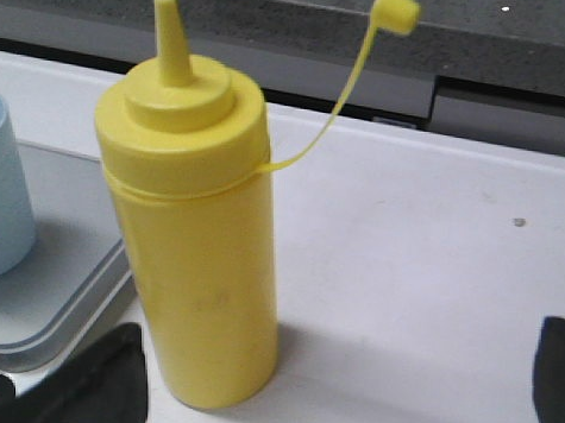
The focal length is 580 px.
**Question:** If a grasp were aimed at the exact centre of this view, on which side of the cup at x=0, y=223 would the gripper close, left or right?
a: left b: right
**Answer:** b

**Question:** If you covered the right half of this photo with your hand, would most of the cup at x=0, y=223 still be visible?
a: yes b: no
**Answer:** a

